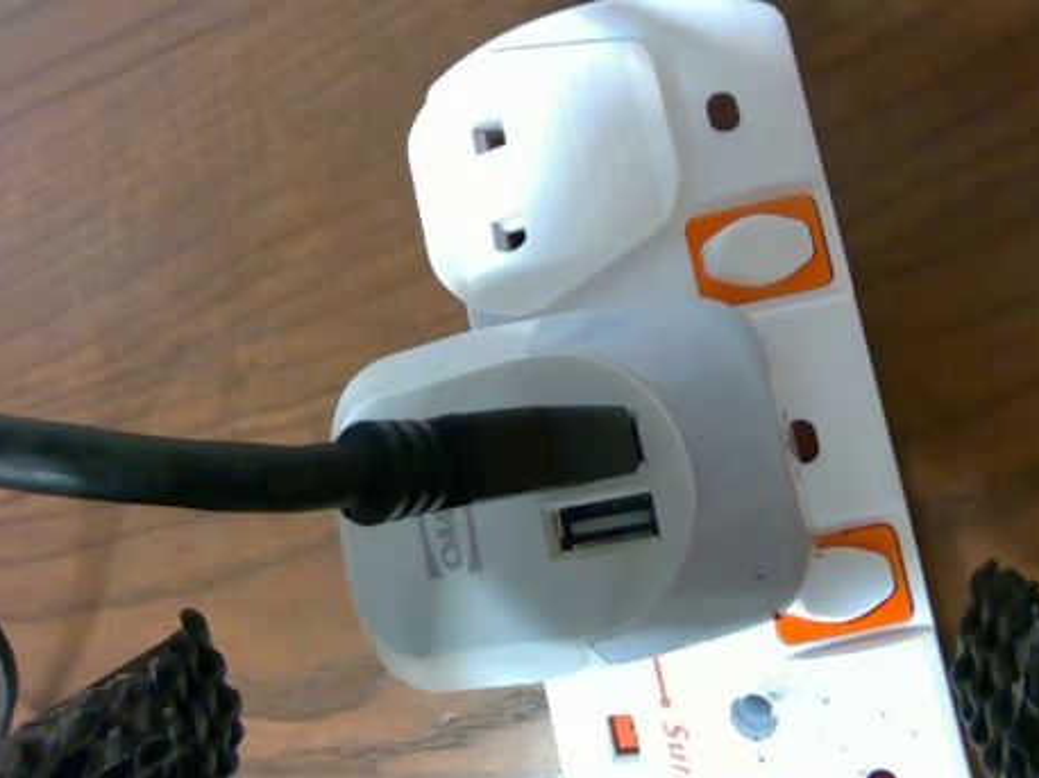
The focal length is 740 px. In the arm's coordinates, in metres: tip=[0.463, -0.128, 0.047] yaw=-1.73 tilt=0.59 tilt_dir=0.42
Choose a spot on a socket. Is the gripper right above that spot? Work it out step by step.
Socket: pixel (826, 726)
Where the gripper would land: (568, 675)
Offset right in the image ≈ 0.031 m
Offset up in the image ≈ -0.014 m
Image right, in the arm's axes = (cos(yaw), sin(yaw)) = (cos(-1.73), sin(-1.73)) = (-0.159, -0.987)
Image up, in the arm's axes = (-sin(yaw), cos(yaw)) = (0.987, -0.159)
Move = offset right × image right + offset up × image up = 0.031 × (-0.159, -0.987) + (-0.014) × (0.987, -0.159) = (-0.019, -0.028) m
Goal = tip + move = (0.463, -0.128) + (-0.019, -0.028) = (0.444, -0.156) m
Distance to move = √((-0.019)² + (-0.028)²) = 0.034 m
Lined up (within 0.02 m)? 0.034 ≥ 0.02, so no
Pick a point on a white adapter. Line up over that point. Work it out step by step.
White adapter: pixel (577, 511)
Where the gripper would land: (568, 675)
Offset right in the image ≈ 0.002 m
Offset up in the image ≈ 0.021 m
Image right, in the arm's axes = (cos(yaw), sin(yaw)) = (cos(-1.73), sin(-1.73)) = (-0.159, -0.987)
Image up, in the arm's axes = (-sin(yaw), cos(yaw)) = (0.987, -0.159)
Move = offset right × image right + offset up × image up = 0.002 × (-0.159, -0.987) + 0.021 × (0.987, -0.159) = (0.020, -0.005) m
Goal = tip + move = (0.463, -0.128) + (0.020, -0.005) = (0.483, -0.133) m
Distance to move = √(0.020² + (-0.005)²) = 0.021 m
Lined up before the move (within 0.02 m)? 0.021 ≥ 0.02, so no
